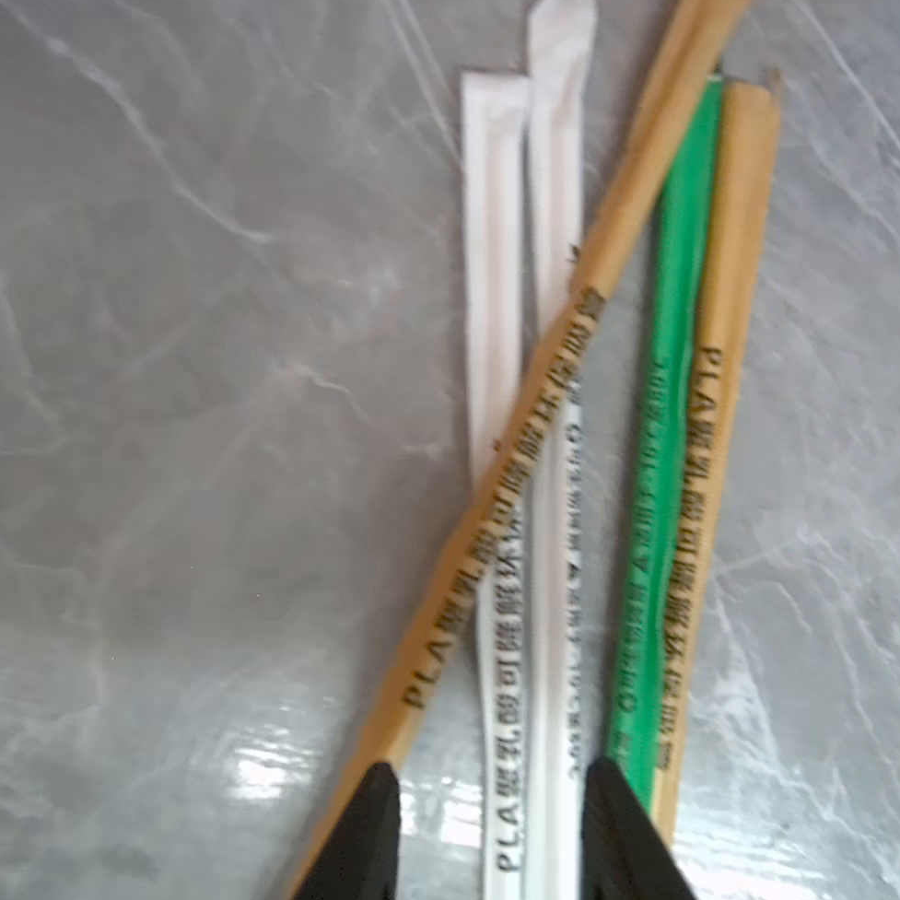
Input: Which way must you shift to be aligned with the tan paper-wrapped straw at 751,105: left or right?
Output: Right
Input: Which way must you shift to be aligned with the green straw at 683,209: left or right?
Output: Right
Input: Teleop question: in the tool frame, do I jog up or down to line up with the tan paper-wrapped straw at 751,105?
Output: Up
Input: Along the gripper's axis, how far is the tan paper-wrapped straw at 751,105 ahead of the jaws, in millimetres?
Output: 97 mm
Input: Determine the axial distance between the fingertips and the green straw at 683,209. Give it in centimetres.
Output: 8.7 cm
